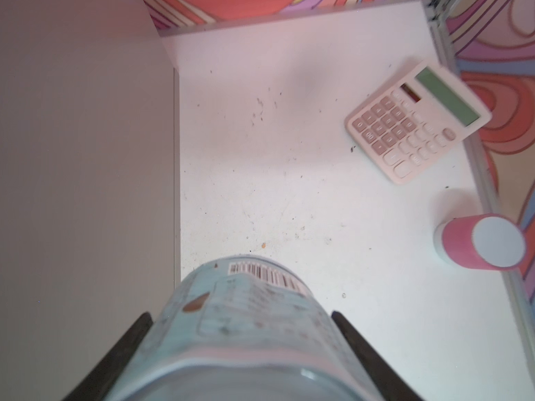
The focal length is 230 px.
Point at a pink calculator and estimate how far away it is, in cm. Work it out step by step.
Pixel: (412, 122)
Edge pixels: (389, 82), (443, 154)
Size in the image = sqrt((443 - 389)^2 + (154 - 82)^2) = 90 px
Physical size ≈ 12.7 cm
Depth = focal length * physical size / size in the image = 230 * 12.7 / 90 = 32.5 cm
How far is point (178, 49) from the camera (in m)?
0.438
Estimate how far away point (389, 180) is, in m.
0.350
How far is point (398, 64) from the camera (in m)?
0.390
